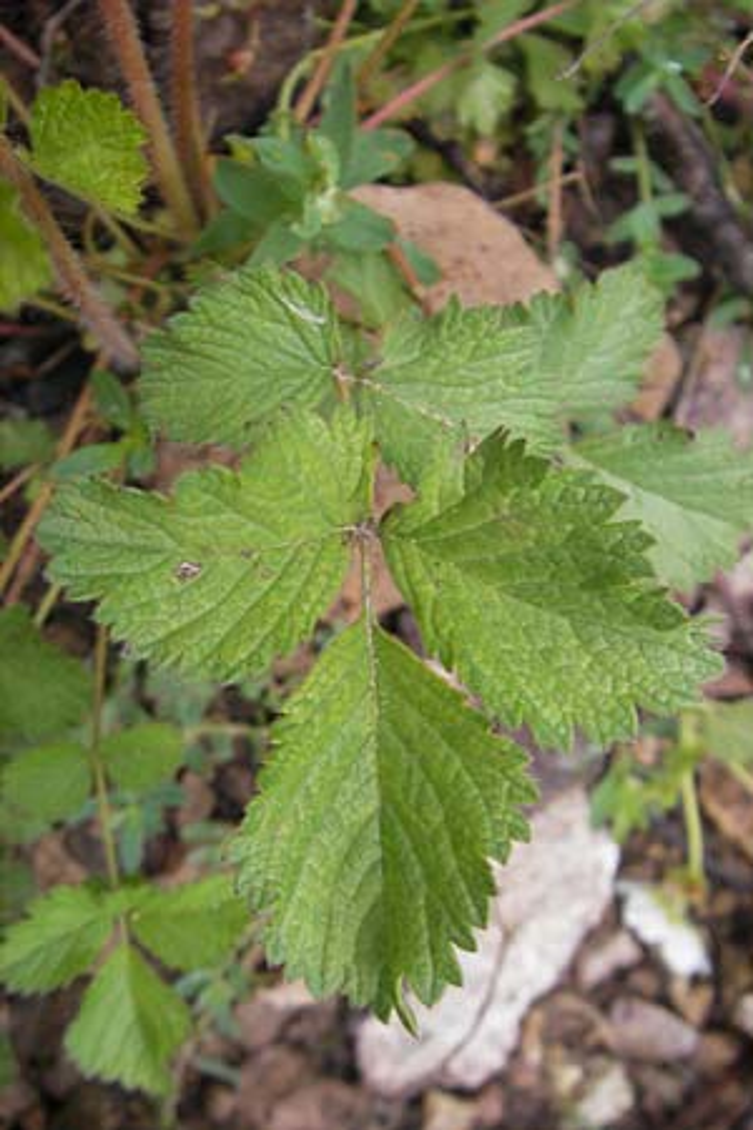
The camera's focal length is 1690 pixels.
The pale tan rock at x=503, y=957 appears at a camera distance of 387 mm.
In this image, the depth of the plant stem at x=99, y=759 is roughly 309 mm.
The distance from the camera to the spot at pixel x=603, y=963 is 405 mm.
In camera coordinates, the spot at pixel x=711, y=478 has a depth of 295 mm.
